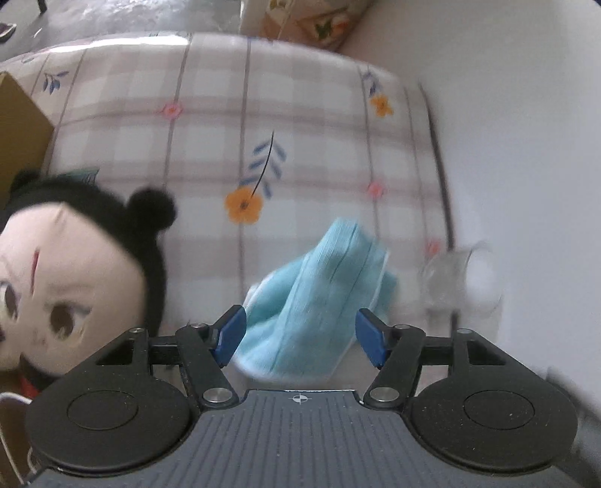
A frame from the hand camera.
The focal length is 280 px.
Query: Tell me how far it is between the spot at pixel (200, 30) and the spot at pixel (225, 293). I need it in cm. Just the number.
Result: 89.9
Query: Tell me how far it is between the spot at pixel (379, 121) and the spot at pixel (425, 227). I need it in cm. Just the number.
Result: 14.1
Query: Tell me how far it is between the spot at pixel (337, 172) and the spot at pixel (451, 222). I need it in cm. Just the number.
Result: 17.5
Query: The spot at pixel (451, 222) or the spot at pixel (200, 30): which one is farther away from the camera?
Result: spot at pixel (200, 30)
Query: What's the range from the camera to the spot at pixel (337, 172), in cm? Just the number.
Result: 28.6
